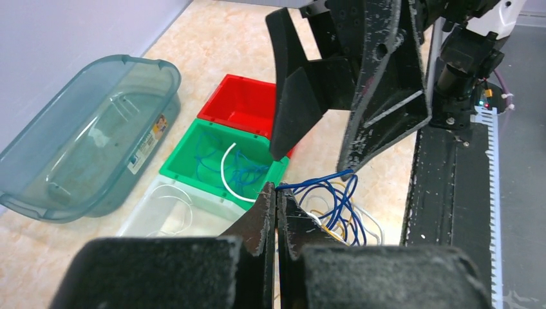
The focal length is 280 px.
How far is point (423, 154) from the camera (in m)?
0.500
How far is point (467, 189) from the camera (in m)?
0.453
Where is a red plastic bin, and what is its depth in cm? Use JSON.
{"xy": [239, 106], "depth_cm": 59.7}
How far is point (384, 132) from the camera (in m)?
0.189
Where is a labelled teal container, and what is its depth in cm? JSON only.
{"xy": [75, 161], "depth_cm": 58.1}
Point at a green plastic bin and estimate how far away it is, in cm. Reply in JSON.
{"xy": [190, 167], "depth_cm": 50.8}
